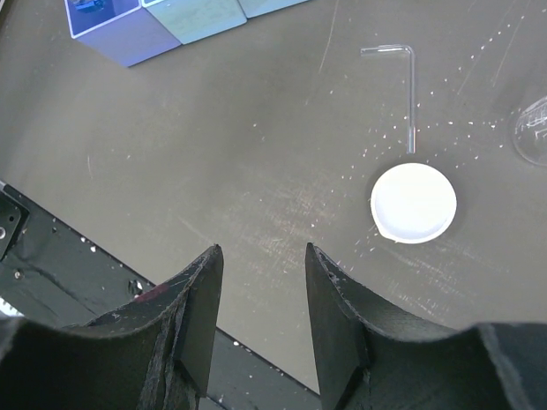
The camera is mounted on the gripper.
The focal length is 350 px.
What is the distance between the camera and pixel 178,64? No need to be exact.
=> 358 millimeters
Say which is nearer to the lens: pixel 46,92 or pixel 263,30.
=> Pixel 263,30
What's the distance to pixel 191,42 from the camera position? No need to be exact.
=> 355 millimeters
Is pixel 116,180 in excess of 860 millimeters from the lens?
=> No
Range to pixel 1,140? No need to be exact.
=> 409 millimeters
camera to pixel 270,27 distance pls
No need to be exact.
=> 337 millimeters
